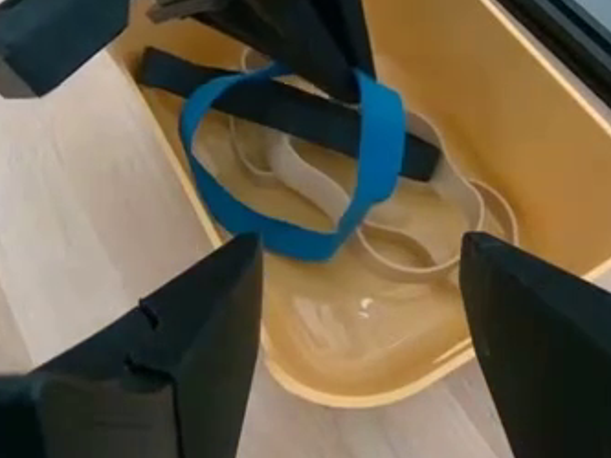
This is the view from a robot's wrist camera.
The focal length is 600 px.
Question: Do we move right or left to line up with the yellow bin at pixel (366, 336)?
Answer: right

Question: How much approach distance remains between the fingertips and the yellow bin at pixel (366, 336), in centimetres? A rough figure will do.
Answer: 11 cm

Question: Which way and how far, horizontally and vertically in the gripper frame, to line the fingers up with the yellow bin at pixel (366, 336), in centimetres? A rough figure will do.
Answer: 2 cm to the right, 10 cm down

